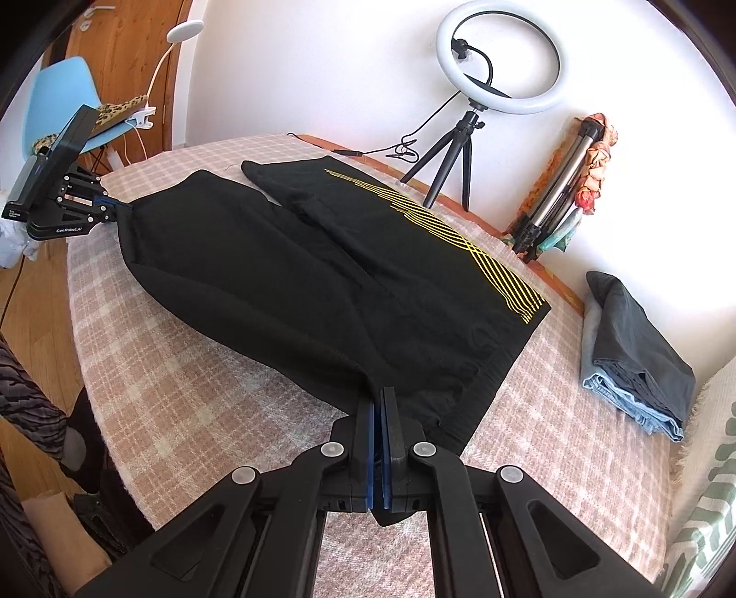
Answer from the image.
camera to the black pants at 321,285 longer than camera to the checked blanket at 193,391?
Yes.
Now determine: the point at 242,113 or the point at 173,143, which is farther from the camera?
I think the point at 173,143.
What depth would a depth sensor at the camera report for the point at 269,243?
26 cm, roughly.
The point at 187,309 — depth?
About 15 cm from the camera.
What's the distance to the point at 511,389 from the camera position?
Roughly 24 cm from the viewpoint.
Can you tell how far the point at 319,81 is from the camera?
Depth: 57 cm.
